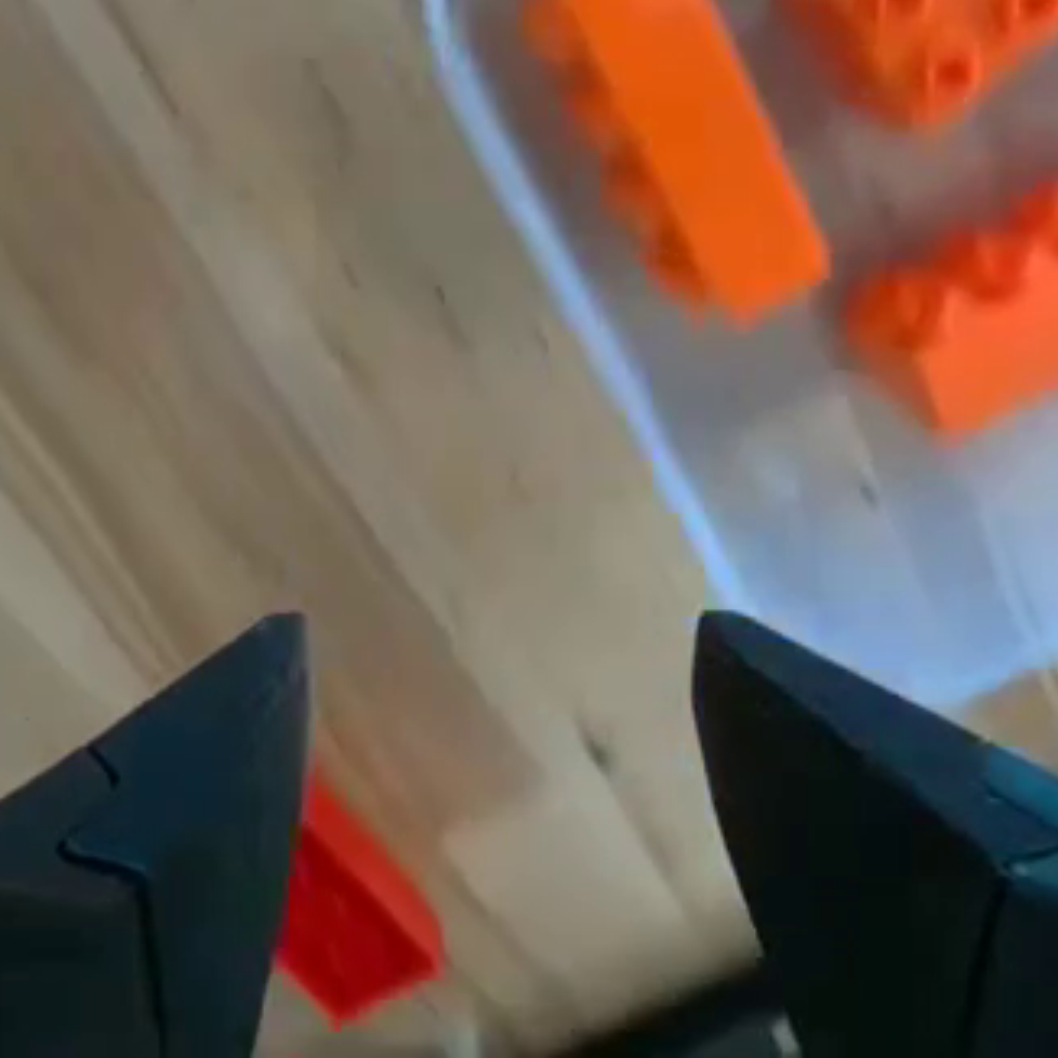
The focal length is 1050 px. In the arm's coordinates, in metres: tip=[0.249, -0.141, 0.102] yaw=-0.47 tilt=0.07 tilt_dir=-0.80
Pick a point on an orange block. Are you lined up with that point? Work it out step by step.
Orange block: pixel (627, 24)
Going straight down, the gripper lands at: (426, 360)
Error right in the picture ≈ 0.027 m
Error up in the picture ≈ 0.062 m
Picture right, in the arm's axes = (cos(yaw), sin(yaw)) = (cos(-0.47), sin(-0.47)) = (0.892, -0.453)
Picture up, in the arm's axes = (-sin(yaw), cos(yaw)) = (0.453, 0.892)
Move = error right * picture right + error up * picture up = 0.027 * (0.892, -0.453) + 0.062 * (0.453, 0.892) = (0.052, 0.043) m
Target = tip + move = (0.249, -0.141) + (0.052, 0.043) = (0.301, -0.098) m
Length of the move = sqrt(0.052^2 + 0.043^2) = 0.067 m
Lined up (within 0.02 m)? 0.067 >= 0.02, so no
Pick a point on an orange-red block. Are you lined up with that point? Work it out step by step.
Orange-red block: pixel (361, 942)
Going straight down, the gripper lands at: (426, 360)
Error right in the picture ≈ -0.016 m
Error up in the picture ≈ -0.138 m
Picture right, in the arm's axes = (cos(yaw), sin(yaw)) = (cos(-0.47), sin(-0.47)) = (0.892, -0.453)
Picture up, in the arm's axes = (-sin(yaw), cos(yaw)) = (0.453, 0.892)
Move = error right * picture right + error up * picture up = -0.016 * (0.892, -0.453) + (-0.138) * (0.453, 0.892) = (-0.077, -0.116) m
Target = tip + move = (0.249, -0.141) + (-0.077, -0.116) = (0.172, -0.257) m
Length of the move = sqrt((-0.077)^2 + (-0.116)^2) = 0.139 m
Lined up (within 0.02 m)? 0.139 >= 0.02, so no
